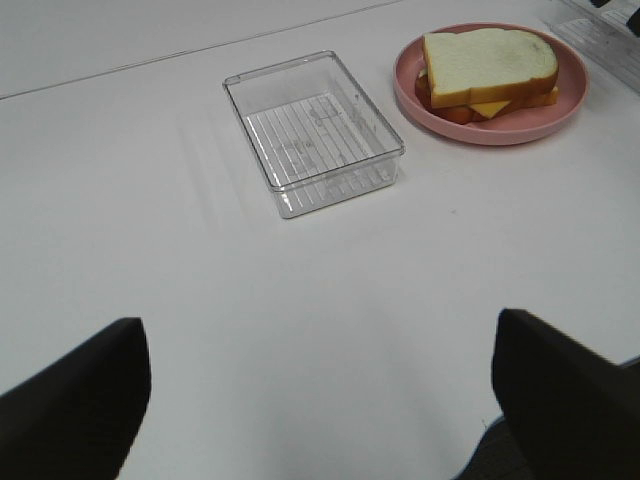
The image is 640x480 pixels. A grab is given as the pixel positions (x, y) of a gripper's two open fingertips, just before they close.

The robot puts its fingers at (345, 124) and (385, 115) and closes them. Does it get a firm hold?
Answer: Yes

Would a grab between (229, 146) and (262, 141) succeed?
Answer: Yes

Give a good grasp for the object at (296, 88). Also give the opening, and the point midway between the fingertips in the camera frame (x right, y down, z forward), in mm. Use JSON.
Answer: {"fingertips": [[227, 157], [268, 139]], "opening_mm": 49, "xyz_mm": [-74, -74, 522]}

